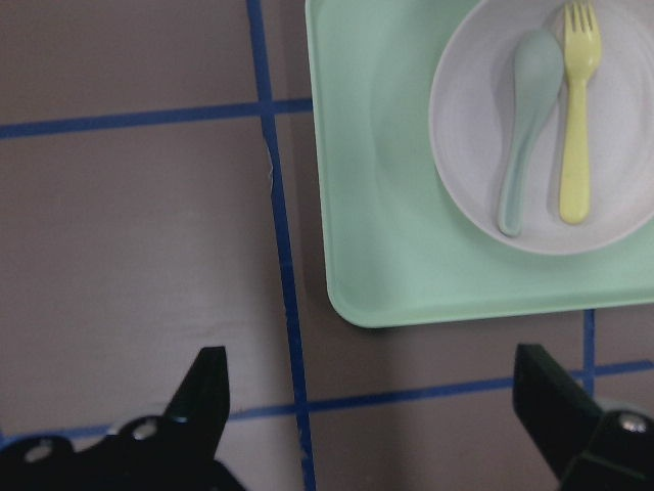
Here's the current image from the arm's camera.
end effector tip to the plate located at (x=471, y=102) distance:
0.246 meters
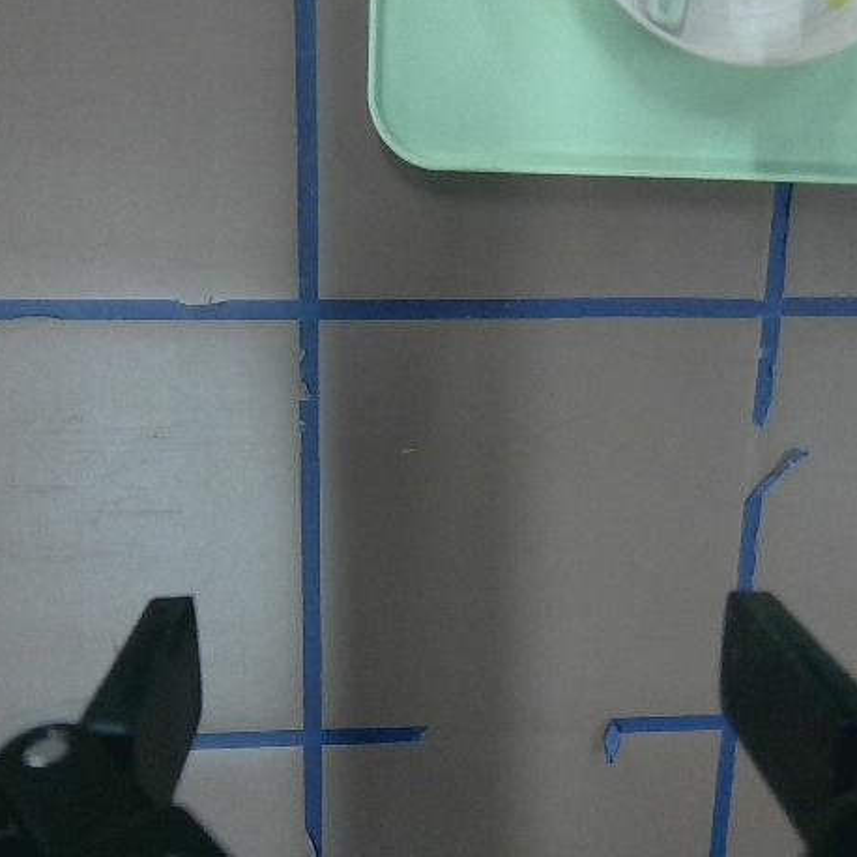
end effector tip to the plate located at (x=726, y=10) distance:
0.366 meters
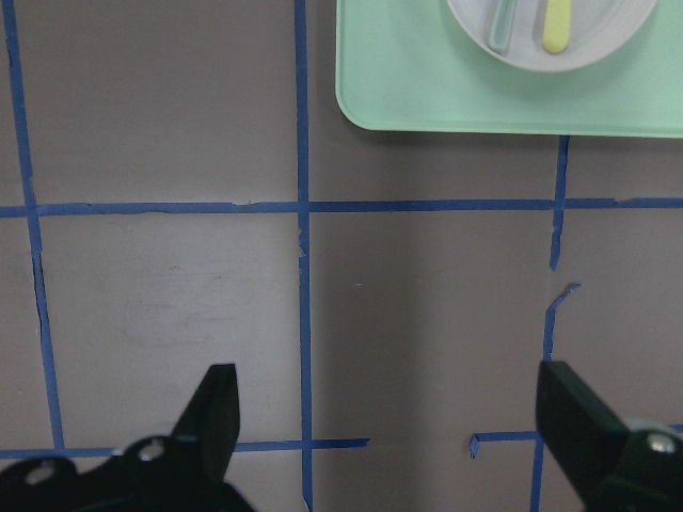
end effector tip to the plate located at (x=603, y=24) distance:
0.409 meters
